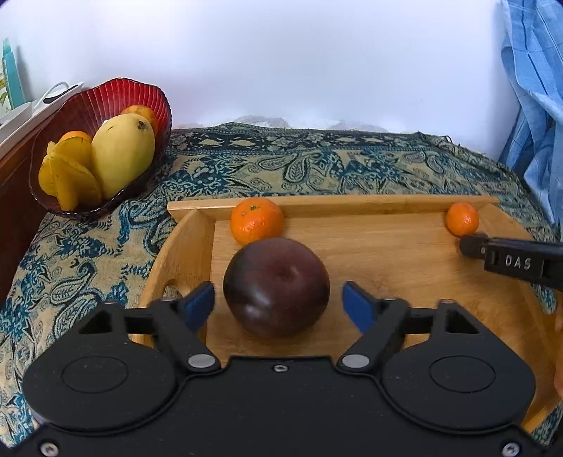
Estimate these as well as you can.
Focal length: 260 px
1. Would it be wrong to deny that the tangerine at pixel (x=257, y=220) is to the right of the mango at pixel (x=123, y=155), from the camera's perspective?
(A) no (B) yes
(B)
2. Which of the dark purple round fruit at pixel (x=277, y=287) or the mango at pixel (x=123, y=155) could be slid right, as the camera sees it, without getting any closer to the other?
(A) the dark purple round fruit (B) the mango
(A)
